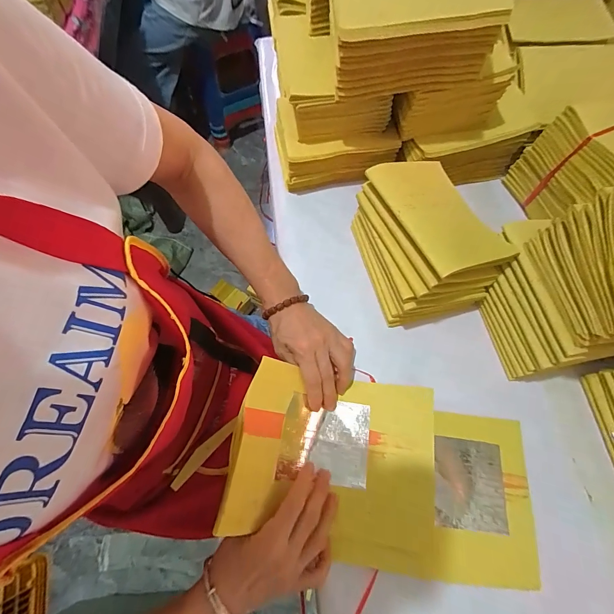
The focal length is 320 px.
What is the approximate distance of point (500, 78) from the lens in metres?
0.38

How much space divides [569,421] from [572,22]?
1.912ft

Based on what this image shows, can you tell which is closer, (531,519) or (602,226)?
(602,226)

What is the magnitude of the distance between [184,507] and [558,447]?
46.0cm

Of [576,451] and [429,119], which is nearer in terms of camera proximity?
[576,451]

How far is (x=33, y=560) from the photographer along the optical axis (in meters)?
1.04

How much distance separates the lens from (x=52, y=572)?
1063 millimetres

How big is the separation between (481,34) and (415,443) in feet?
1.38

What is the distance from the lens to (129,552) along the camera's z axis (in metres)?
1.12

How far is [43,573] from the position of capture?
1.06 m

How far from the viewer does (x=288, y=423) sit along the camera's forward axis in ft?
1.12

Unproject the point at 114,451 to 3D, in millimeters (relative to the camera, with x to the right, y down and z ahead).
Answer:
(-128, 96, 216)

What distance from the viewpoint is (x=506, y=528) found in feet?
1.10

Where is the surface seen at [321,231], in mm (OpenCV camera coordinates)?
(23, -117, 503)

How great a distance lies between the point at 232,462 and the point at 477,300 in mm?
348

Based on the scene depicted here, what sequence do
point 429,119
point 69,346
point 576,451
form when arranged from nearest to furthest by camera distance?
1. point 69,346
2. point 576,451
3. point 429,119

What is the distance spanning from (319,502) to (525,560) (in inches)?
8.36

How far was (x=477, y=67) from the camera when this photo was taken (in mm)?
357

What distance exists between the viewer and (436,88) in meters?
0.38

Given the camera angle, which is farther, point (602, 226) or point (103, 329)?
point (602, 226)

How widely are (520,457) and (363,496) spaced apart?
0.593 feet

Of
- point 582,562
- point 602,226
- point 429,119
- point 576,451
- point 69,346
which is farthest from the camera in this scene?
point 429,119

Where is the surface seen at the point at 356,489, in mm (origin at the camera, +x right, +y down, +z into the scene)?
(53, 198, 351)
